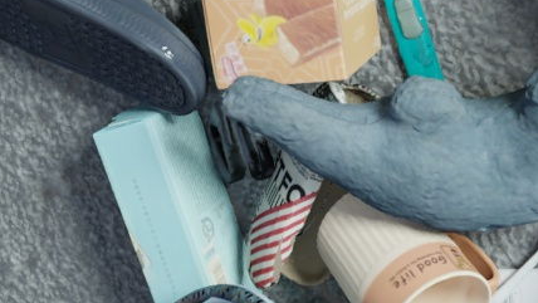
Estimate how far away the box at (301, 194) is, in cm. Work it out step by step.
Endpoints: (325, 82), (272, 286)
True span ≈ 15.4 cm
Span in the image = √((325 − 272)² + (286 − 82)²) = 211 px
Focal length ≈ 1150 px
Distance from the camera = focal length × true span ÷ span in the image = 1150 × 15.4 ÷ 211 = 83.9 cm
